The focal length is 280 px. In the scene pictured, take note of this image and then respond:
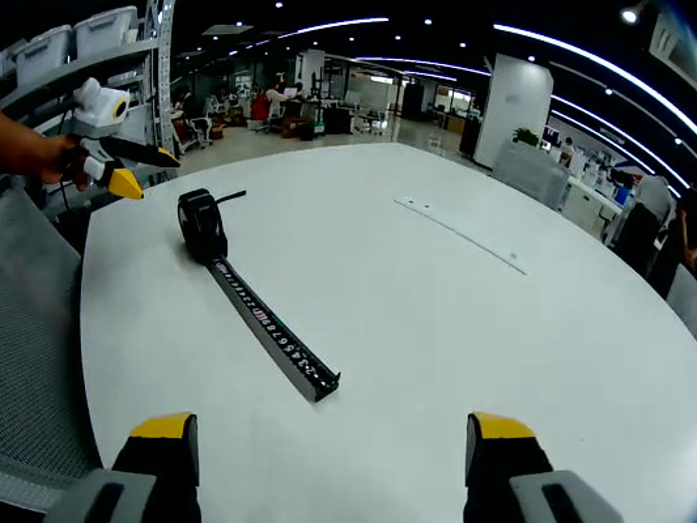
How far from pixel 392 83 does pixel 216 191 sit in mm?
6059

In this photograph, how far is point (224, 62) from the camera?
14.578 ft

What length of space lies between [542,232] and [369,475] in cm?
66.6

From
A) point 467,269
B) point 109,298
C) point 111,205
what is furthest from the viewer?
point 111,205

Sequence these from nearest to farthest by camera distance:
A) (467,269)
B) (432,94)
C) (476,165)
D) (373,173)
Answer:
(467,269), (373,173), (476,165), (432,94)

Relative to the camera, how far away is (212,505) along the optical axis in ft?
0.376

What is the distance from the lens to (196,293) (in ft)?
0.921

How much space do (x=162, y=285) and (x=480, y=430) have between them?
0.345 metres

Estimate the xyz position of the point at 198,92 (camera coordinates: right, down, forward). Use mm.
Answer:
(-3084, -3714, 4450)

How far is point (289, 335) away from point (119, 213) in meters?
0.501

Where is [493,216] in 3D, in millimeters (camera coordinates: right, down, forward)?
(336, -110, 576)

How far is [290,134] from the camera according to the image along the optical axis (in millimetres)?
4158

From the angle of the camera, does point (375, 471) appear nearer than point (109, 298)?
Yes

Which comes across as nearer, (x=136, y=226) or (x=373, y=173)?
(x=136, y=226)

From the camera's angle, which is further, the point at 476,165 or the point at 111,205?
the point at 476,165

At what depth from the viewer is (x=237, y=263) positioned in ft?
1.086

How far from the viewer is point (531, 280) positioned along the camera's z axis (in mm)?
381

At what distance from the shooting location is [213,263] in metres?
0.313

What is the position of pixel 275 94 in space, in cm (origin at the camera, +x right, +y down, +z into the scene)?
(-117.2, -284.6, 395.1)

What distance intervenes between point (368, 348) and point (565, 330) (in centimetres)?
29.6

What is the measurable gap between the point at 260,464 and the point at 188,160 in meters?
4.050

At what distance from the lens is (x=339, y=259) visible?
1.183 feet

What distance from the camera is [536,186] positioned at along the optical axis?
1237 millimetres
